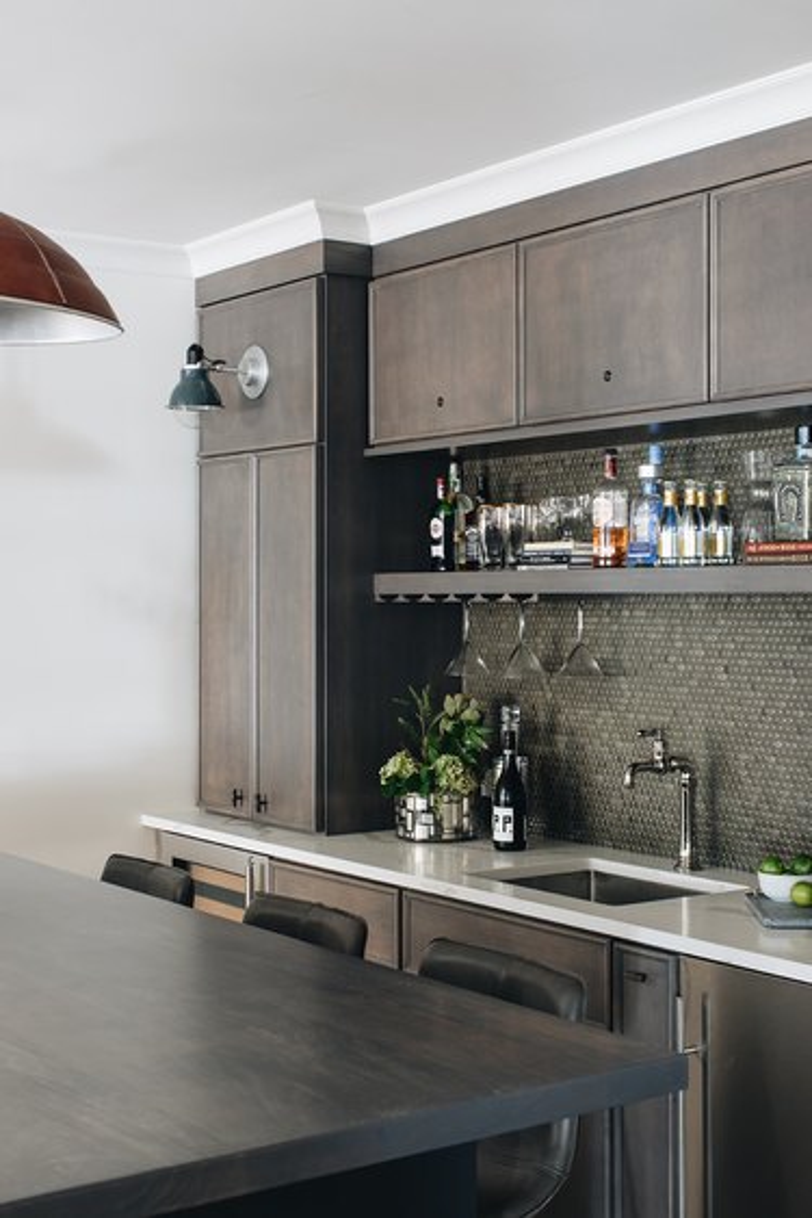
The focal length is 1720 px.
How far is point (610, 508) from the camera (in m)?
4.496
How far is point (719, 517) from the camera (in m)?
4.203
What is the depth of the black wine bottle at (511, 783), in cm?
471.5
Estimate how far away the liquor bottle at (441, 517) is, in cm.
509.8
